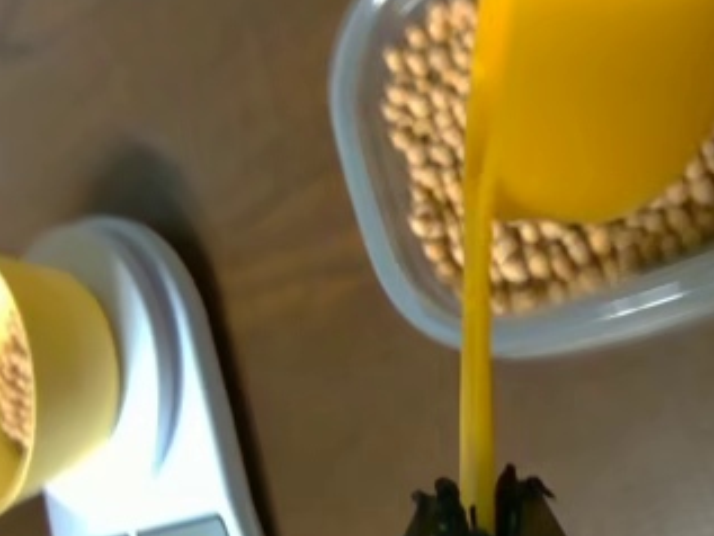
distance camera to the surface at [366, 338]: 30.7 cm
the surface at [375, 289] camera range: 30.4 cm
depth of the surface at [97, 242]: 36.6 cm
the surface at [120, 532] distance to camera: 38.3 cm
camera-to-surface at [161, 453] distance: 35.2 cm
